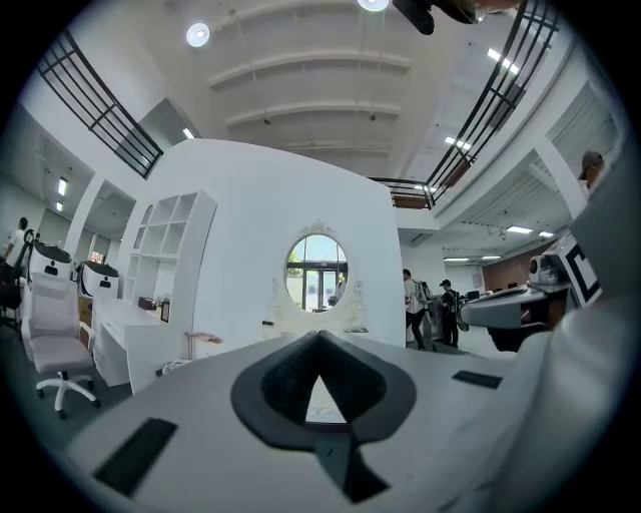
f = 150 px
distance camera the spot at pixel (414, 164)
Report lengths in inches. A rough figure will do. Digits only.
169
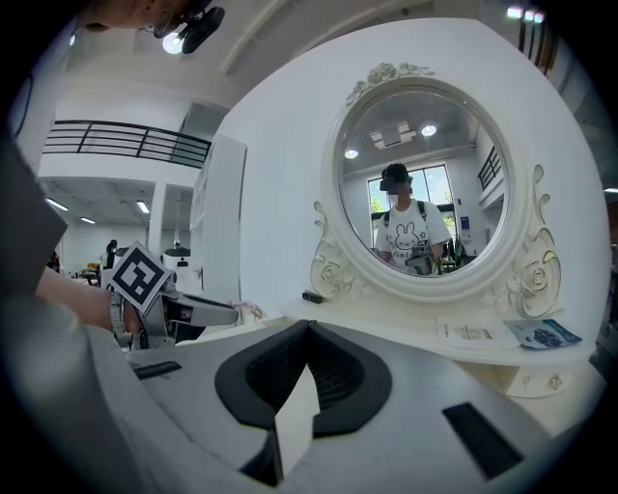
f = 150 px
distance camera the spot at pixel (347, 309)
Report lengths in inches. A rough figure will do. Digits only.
15
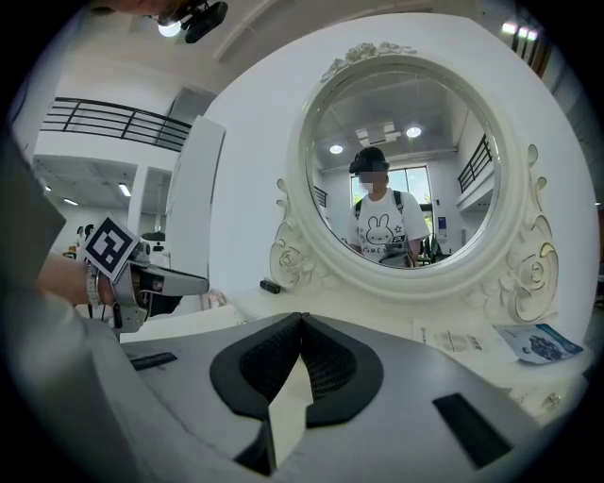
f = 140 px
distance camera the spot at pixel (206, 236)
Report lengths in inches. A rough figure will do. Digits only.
33
